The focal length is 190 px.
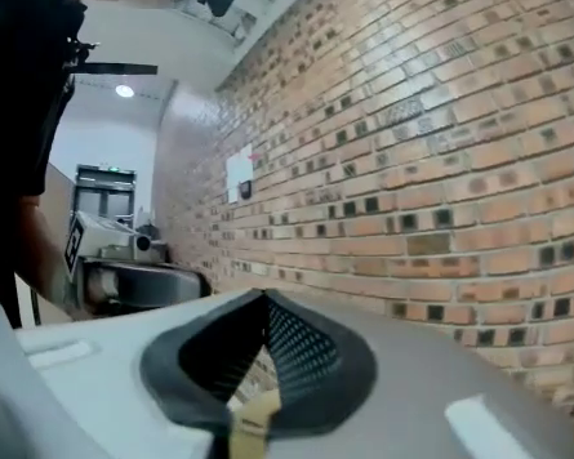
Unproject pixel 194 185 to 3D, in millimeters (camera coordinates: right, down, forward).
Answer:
(-867, -399, 1657)

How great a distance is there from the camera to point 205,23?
0.851 m

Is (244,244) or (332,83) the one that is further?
(244,244)

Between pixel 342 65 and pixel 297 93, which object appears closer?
pixel 342 65

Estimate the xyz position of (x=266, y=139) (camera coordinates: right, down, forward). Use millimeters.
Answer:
(-93, -423, 853)

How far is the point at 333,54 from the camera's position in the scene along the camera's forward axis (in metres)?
0.523

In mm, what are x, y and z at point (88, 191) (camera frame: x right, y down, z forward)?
(-4836, -721, 3309)

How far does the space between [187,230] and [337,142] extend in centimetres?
171.7

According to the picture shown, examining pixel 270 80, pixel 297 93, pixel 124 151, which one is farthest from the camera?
pixel 124 151

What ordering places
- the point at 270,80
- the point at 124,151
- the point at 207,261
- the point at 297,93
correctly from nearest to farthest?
the point at 297,93
the point at 270,80
the point at 207,261
the point at 124,151

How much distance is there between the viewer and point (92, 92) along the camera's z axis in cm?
275.0

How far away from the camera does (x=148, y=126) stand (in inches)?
152.64

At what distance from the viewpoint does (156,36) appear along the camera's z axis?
0.720 m

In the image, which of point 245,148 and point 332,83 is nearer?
point 332,83

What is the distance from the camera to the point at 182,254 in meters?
1.949

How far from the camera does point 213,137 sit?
1.337 metres

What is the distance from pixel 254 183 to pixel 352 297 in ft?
2.213

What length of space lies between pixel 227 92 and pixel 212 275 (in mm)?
1369

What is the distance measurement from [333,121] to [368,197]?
0.277 meters

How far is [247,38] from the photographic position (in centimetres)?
89.6

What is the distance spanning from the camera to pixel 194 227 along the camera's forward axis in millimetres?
1664

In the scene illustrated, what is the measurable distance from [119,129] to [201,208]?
4623 mm

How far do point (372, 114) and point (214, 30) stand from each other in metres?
1.405
